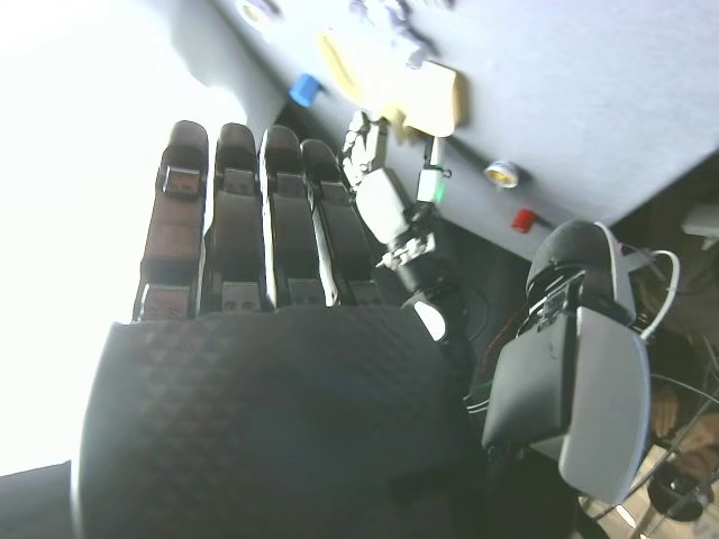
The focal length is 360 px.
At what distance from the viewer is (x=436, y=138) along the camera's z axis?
0.54 metres

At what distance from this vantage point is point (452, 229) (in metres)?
0.95

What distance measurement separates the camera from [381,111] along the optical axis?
57.9cm
